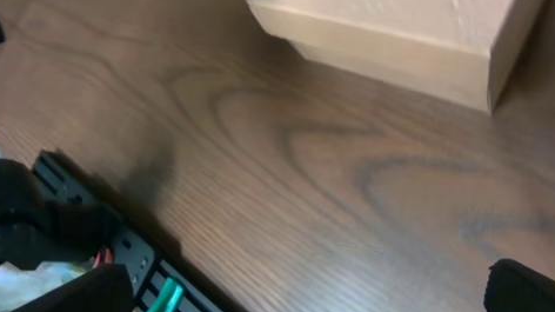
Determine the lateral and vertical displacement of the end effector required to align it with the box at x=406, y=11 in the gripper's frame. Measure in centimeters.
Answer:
right: 6.4 cm, then up: 5.1 cm
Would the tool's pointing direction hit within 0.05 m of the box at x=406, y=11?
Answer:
no
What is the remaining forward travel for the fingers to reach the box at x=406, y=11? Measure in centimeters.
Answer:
18.9 cm
